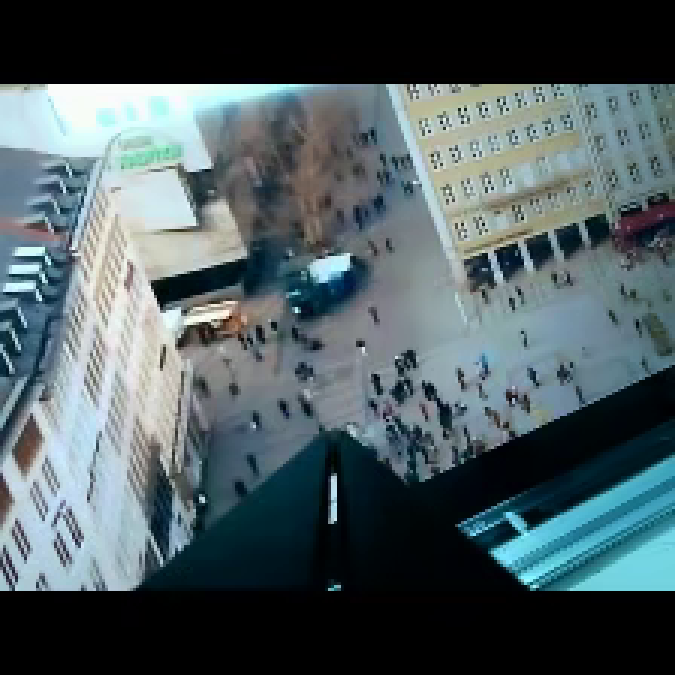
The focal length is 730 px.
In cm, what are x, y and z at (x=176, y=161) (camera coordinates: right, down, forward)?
(-7.6, -10.4, 39.9)

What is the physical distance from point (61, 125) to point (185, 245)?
0.294 feet

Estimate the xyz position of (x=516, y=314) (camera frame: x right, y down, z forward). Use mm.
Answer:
(129, -22, 462)

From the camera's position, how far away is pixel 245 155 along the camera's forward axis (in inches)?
16.22

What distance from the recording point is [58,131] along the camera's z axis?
0.384m

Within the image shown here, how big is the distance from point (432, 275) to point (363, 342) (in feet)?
0.198

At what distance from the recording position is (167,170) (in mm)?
397

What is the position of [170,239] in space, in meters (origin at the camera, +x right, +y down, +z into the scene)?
(-0.080, -0.061, 0.401)

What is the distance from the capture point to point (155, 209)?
397 millimetres

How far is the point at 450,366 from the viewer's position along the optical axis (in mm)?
449

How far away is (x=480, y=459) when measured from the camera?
0.460m

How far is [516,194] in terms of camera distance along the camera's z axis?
1.522 ft

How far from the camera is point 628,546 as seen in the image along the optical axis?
50.1 cm

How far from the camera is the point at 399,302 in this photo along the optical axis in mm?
439

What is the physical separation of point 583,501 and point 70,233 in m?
0.369

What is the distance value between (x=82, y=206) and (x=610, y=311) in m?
0.339

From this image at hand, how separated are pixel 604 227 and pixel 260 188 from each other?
0.771 feet

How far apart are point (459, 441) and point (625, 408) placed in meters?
0.129
